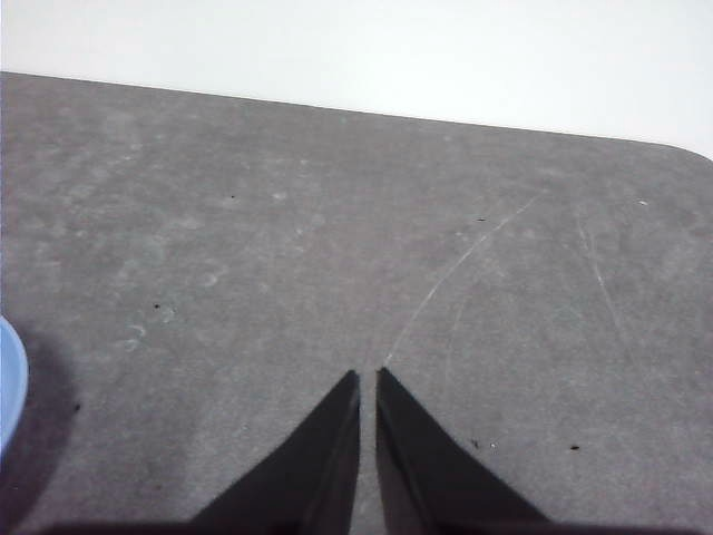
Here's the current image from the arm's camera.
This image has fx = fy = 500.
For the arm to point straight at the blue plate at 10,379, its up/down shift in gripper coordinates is 0.061 m down.
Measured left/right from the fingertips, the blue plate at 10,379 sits 0.165 m left.
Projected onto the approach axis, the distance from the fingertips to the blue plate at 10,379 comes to 0.094 m.
